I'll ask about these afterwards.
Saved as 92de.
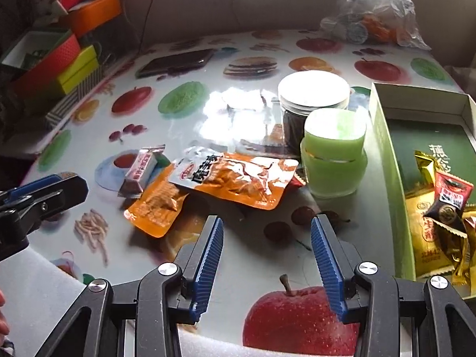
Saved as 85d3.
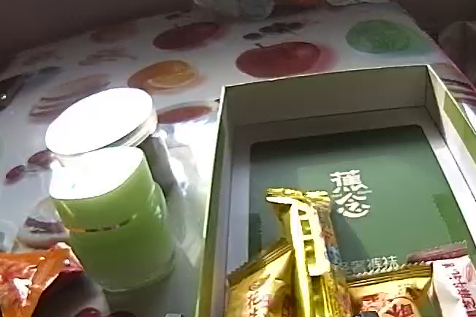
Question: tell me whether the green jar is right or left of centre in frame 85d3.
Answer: left

